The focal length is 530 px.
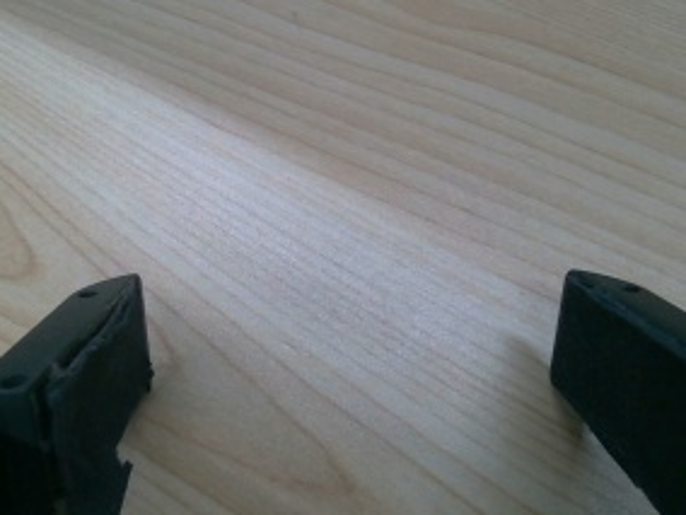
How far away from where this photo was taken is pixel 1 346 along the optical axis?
0.100 meters

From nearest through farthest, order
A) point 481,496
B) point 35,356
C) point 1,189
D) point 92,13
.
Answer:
point 35,356 < point 481,496 < point 1,189 < point 92,13

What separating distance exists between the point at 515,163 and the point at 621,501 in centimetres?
7.5

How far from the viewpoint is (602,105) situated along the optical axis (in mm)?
142

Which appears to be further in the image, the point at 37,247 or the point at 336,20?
the point at 336,20

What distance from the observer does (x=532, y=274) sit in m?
0.116

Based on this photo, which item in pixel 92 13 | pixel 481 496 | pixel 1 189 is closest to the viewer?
pixel 481 496

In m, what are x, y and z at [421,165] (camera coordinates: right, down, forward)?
(0.019, -0.022, 0.129)

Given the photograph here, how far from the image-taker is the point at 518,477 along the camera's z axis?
0.315 feet

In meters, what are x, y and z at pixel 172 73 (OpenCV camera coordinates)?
(-0.046, -0.050, 0.140)

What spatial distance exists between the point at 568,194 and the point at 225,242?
0.081 meters

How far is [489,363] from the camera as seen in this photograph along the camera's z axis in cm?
10.6

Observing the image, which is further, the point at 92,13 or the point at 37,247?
the point at 92,13

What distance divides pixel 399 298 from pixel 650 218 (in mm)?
63

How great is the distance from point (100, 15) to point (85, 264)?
0.278ft

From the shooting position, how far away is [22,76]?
0.137m

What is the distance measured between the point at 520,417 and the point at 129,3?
0.503 ft

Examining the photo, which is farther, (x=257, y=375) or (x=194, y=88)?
(x=194, y=88)

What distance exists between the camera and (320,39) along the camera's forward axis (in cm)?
14.9

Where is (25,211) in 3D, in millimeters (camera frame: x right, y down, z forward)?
(-73, -11, 116)

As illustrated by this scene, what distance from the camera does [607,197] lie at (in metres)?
0.127

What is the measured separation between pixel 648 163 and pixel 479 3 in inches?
2.69

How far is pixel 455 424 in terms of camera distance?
10.0cm
